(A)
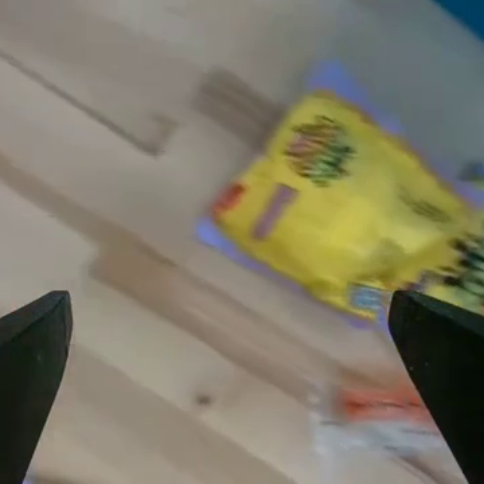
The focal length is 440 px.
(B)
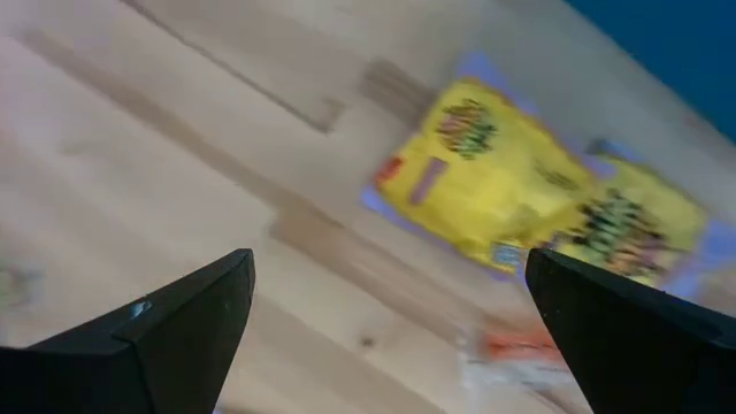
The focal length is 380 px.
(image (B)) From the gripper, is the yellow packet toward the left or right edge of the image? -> right
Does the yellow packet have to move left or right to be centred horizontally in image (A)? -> left
